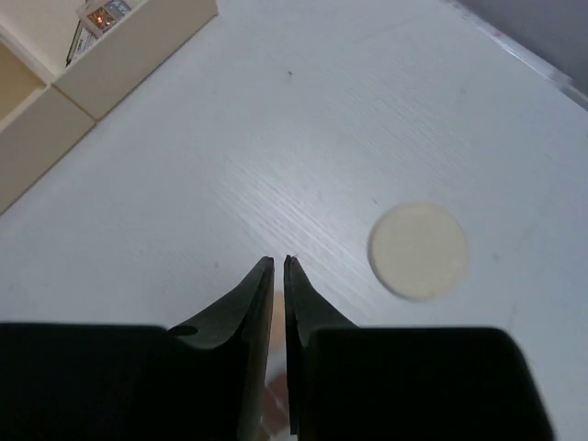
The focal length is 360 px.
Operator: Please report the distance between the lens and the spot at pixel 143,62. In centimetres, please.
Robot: 34.3 cm.
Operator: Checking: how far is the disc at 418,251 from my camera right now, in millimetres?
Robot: The disc at 418,251 sits about 325 mm away.
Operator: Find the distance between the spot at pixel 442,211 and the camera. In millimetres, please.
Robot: It's 335 mm away.
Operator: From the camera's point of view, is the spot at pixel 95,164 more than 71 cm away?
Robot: no
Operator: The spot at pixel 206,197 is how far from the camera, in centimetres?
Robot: About 34.2 cm.
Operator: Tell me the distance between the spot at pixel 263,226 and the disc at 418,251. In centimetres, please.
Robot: Roughly 14.4 cm.
